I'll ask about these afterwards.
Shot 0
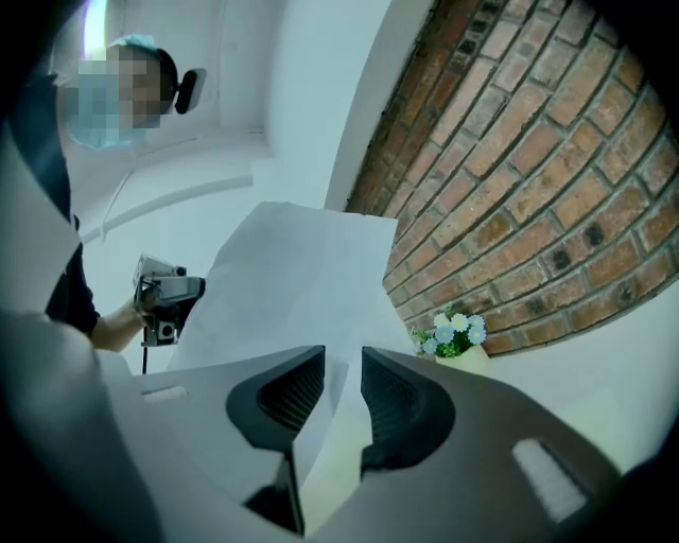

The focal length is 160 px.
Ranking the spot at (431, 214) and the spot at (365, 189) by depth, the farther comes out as the spot at (365, 189).
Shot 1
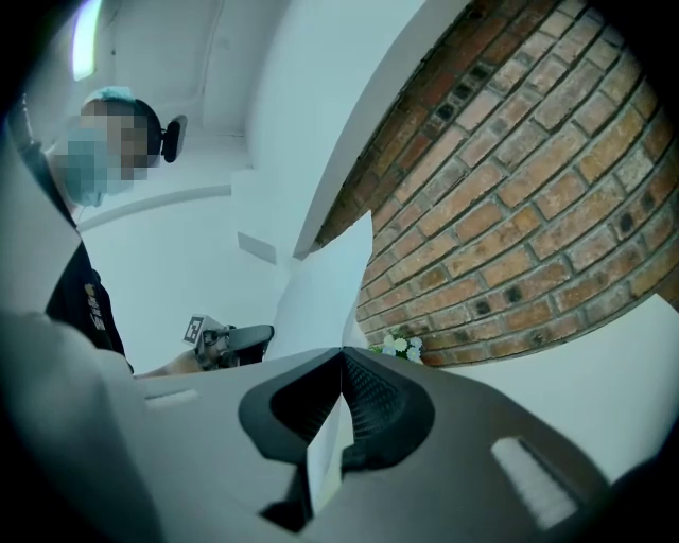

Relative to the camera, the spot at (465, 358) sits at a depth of 0.35 m.
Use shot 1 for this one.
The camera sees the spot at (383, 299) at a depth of 0.56 m.
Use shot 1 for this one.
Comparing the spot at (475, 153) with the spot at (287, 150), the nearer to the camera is the spot at (475, 153).
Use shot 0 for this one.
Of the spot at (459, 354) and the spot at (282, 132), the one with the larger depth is the spot at (282, 132).
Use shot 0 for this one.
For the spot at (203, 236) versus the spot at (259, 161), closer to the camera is the spot at (203, 236).
